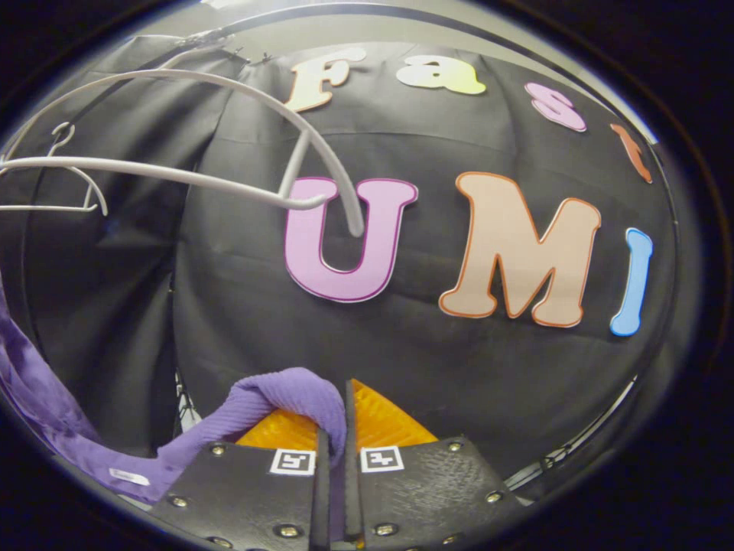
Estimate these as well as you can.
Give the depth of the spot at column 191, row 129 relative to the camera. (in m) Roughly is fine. About 0.44m.
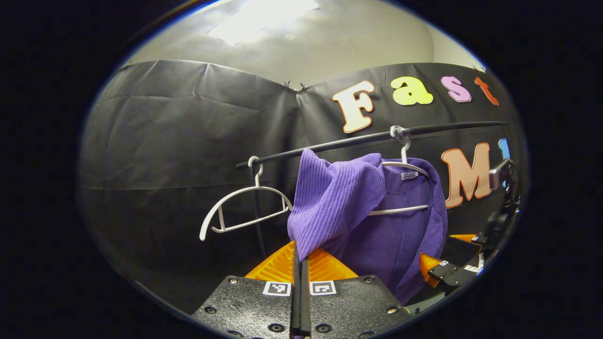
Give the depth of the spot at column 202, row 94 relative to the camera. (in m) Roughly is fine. About 0.44m.
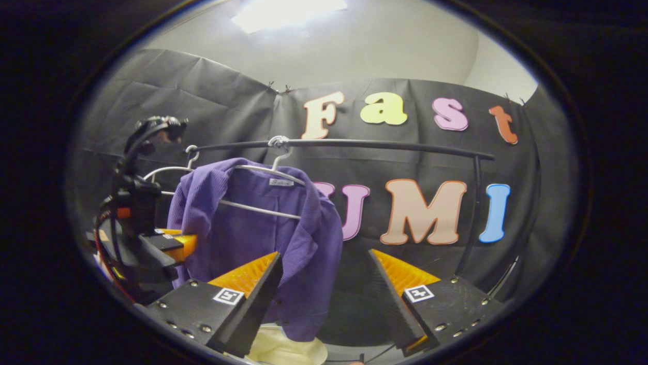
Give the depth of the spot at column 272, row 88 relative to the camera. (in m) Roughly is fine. About 1.06m.
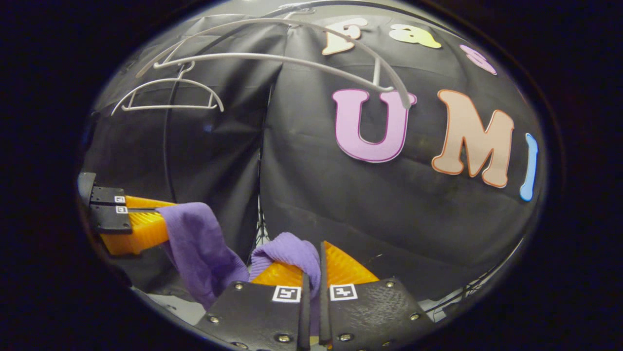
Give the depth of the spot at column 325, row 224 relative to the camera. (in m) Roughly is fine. About 0.63m.
